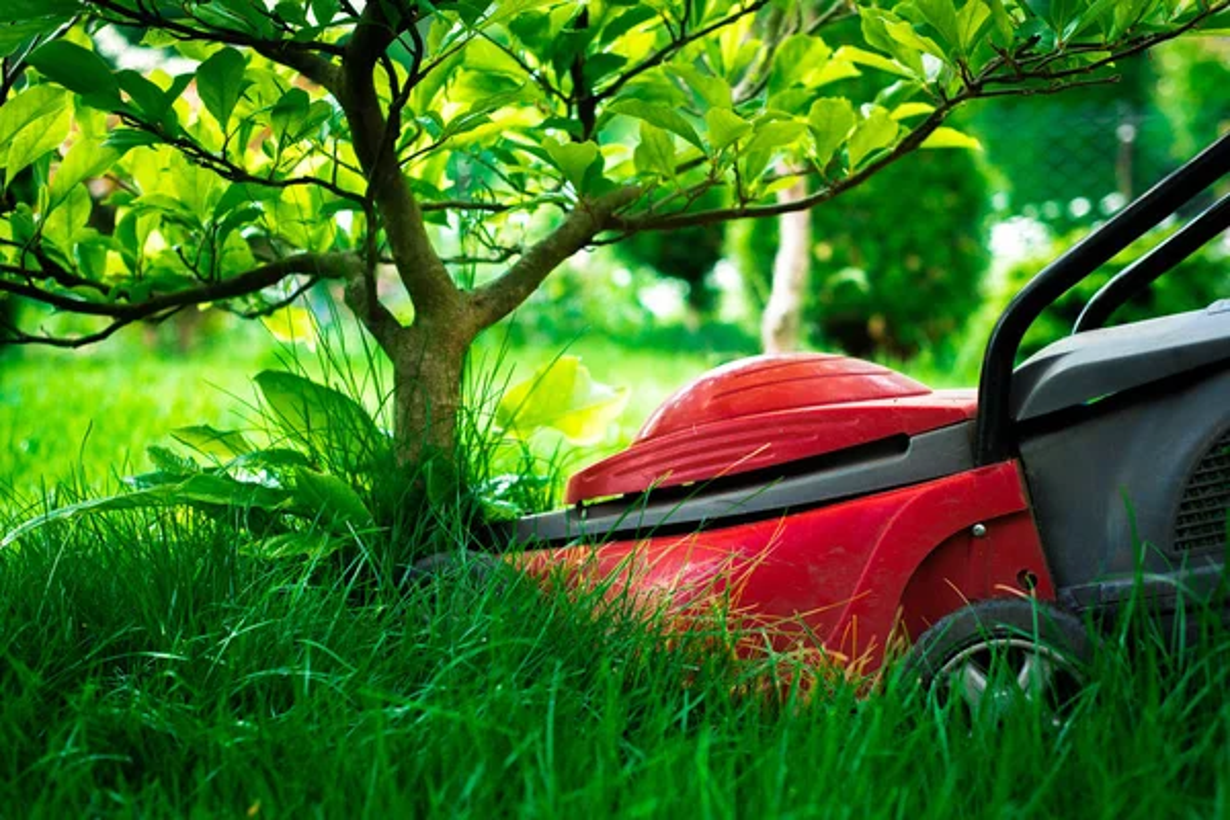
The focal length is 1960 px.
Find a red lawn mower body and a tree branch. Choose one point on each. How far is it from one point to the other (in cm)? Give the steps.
Red lawn mower body: at (829, 542), depth ≈ 161.2 cm
Tree branch: at (548, 257), depth ≈ 190.4 cm
Difference across the image ≈ 35.2 cm
Depth difference = 190.4 - 161.2 = 29.2 cm
Distance = √(difference across the image² + depth difference²) = √(35.2² + 29.2²) = 45.7 cm
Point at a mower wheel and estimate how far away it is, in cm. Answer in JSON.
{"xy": [1003, 659], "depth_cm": 146.3}
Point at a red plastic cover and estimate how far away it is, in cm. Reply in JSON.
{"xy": [769, 423], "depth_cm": 166.2}
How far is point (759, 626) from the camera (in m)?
1.64
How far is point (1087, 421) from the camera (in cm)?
155.3
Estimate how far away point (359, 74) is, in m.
1.65
